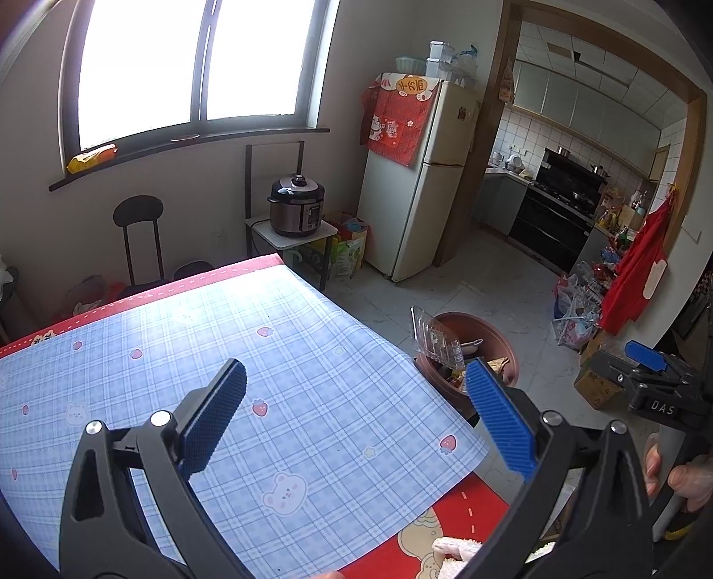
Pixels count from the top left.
So to get the fridge seen at (404, 204) to the brown round bin seen at (469, 328), are we moving it closer to the camera or farther from the camera? Closer
From the camera's point of view, does the pressure cooker need to move closer or farther to get to the brown round bin seen at (469, 328)? Closer
is a 10 centimeters opening between the fingers wide enough for the pressure cooker? No
Which way across the photo must the brown round bin seen at (469, 328) be dragged so that it reaches the pressure cooker? Answer right or left. Left
Given the brown round bin seen at (469, 328), is the red cloth seen at (399, 115) down or up from it in the picture? Up
does moving the red cloth seen at (399, 115) to the brown round bin seen at (469, 328) mean bringing it closer to the camera or farther from the camera? Closer
In the image, is the fridge seen at (404, 204) down or up with respect to the brown round bin seen at (469, 328)? Up
